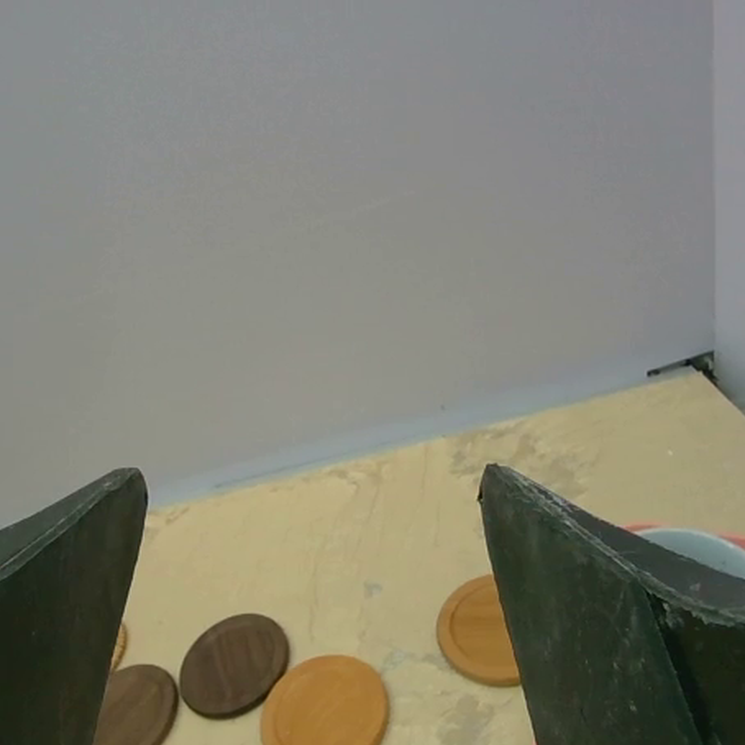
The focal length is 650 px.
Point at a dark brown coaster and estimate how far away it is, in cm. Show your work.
Position in the image: (233, 663)
Opposite edges: (197, 711), (269, 620)
Span in the image = √((269 − 197)² + (711 − 620)²) = 116 px
Real span ≈ 8.6 cm
Depth = focal length × real span / span in the image = 650 × 8.6 / 116 = 48.2 cm
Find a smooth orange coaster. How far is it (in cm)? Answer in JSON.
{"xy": [325, 713], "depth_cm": 43.5}
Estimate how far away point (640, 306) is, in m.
0.62
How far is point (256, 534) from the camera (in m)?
0.62
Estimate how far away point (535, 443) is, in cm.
60.2
